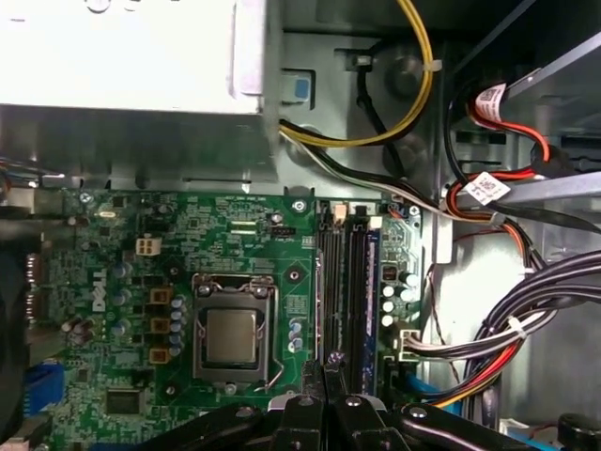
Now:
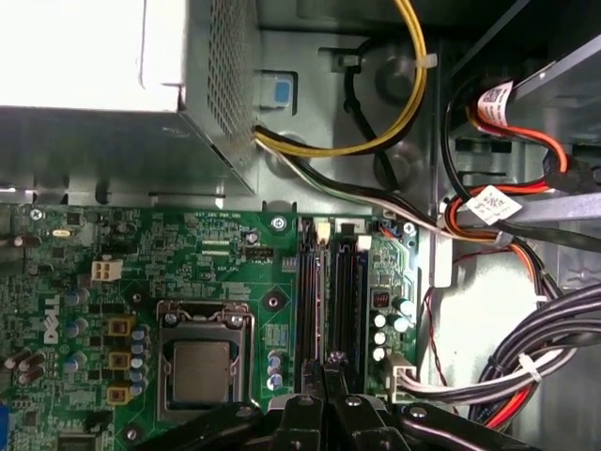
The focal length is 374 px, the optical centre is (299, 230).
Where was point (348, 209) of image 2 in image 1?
[361, 193]
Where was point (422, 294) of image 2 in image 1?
[425, 270]
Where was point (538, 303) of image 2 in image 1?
[526, 274]
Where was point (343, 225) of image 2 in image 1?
[357, 208]
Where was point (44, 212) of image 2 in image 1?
[92, 196]
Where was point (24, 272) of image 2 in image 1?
[76, 249]
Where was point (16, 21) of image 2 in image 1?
[144, 49]
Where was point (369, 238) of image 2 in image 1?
[380, 218]
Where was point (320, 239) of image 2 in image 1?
[337, 219]
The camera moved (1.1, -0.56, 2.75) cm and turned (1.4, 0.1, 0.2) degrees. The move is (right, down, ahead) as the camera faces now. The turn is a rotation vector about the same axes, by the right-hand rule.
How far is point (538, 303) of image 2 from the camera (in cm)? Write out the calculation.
Same point in image 1: (526, 274)
Lens distortion: small
With the camera's turn undone = (526, 274) rotated by (-1.4, -0.1, -0.2) degrees = (526, 282)
Disparity in y = 282 - 303 = -21 px
Pixels from centre = 282 - 230 = 52 px
Depth = (focal length * move down - pixels from centre * move ahead) / disparity = (374 * (-0.56) - 52 * 2.75) / (-21) = (-209.44 - 143) / (-21) = -352.44 / (-21) = 16.8 cm
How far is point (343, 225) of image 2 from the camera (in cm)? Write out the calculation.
Same point in image 1: (357, 208)
Lens distortion: small
With the camera's turn undone = (357, 208) rotated by (-1.4, -0.1, -0.2) degrees = (356, 217)
Disparity in x = 356 - 343 = 13 px
Pixels from centre = 356 - 299 = 57 px
Depth = (focal length * move right - pixels from centre * move ahead) / disparity = (374 * 1.1 - 57 * 2.75) / 13 = (411.4 - 156.75) / 13 = 254.65 / 13 = 19.6 cm
